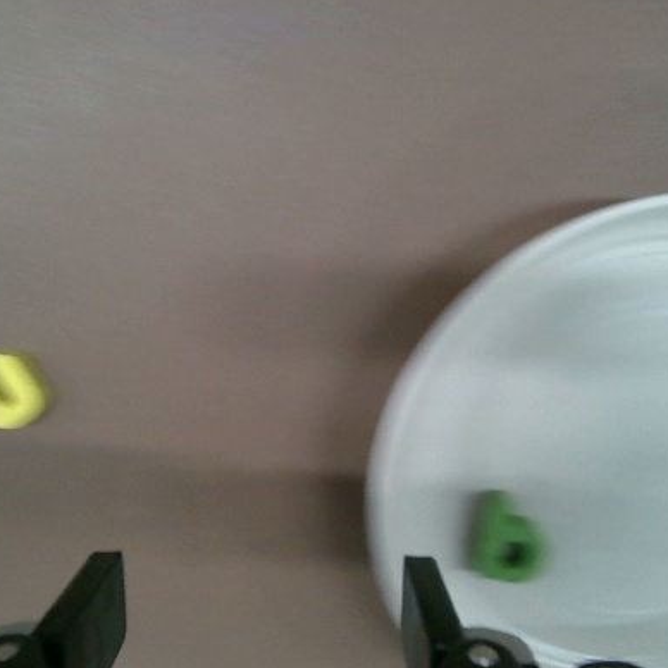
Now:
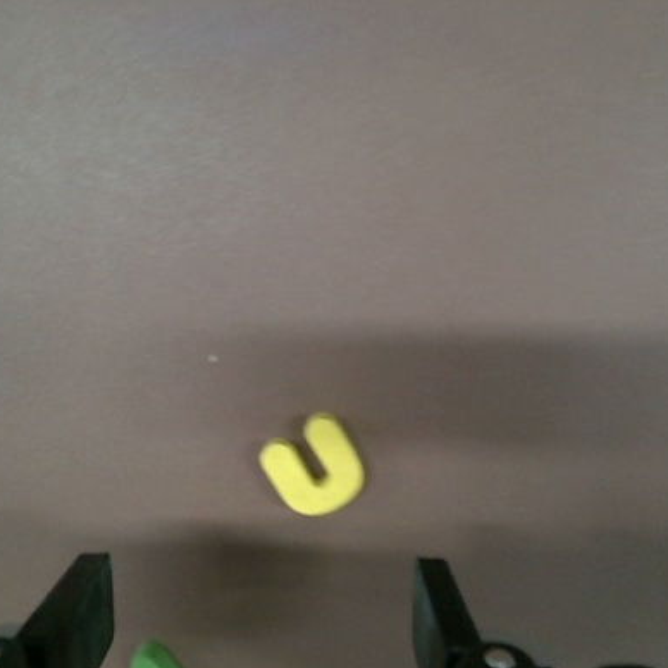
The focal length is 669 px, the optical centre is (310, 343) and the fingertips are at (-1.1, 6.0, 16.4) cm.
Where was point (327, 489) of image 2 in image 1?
[16, 409]
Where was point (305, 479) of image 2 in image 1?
out of view
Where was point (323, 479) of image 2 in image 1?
[12, 401]
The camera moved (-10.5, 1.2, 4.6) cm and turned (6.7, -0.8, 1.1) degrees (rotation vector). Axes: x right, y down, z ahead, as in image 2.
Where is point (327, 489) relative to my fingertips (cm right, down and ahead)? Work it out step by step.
Same point in image 1: (16, 409)
Lens distortion: small
Corrected for the turn = (16, 409) rotated by (-6.7, 0.8, -1.1) degrees = (24, 494)
Parallax in x = 24 - 327 = -303 px
Pixels from centre = 24 - 310 = -286 px
Depth = (focal length * move right - pixels from centre * move ahead) / parallax = (669 * (-10.5) - (-286) * 4.6) / (-303) = (-7024.5 - (-1315.6)) / (-303) = -5708.9 / (-303) = 18.8 cm
Right of the camera = (x - centre x) * depth / focal length = (327 - 310) * 18.8 / 669 = 0.5 cm
Down from the camera = (y - centre y) * depth / focal length = (489 - 343) * 18.8 / 669 = 4.1 cm
From the fingertips = (right, down, depth) - fingertips = (0.5, 4.1, 18.8) - (-1.1, 6.0, 16.4) = (1.6, -1.9, 2.4) cm
Would the fingertips close on that exact spot? no
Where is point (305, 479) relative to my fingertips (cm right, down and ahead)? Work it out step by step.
Same point in image 1: out of view, so can't triangulate
Depth ~ 18.3 cm
Right of the camera = (x - centre x) * depth / focal length = (305 - 310) * 18.3 / 669 = -0.1 cm
Down from the camera = (y - centre y) * depth / focal length = (479 - 343) * 18.3 / 669 = 3.7 cm
From the fingertips = (right, down, depth) - fingertips = (-0.1, 3.7, 18.3) - (-1.1, 6.0, 16.4) = (1.0, -2.3, 1.9) cm
Would the fingertips close on that exact spot? no
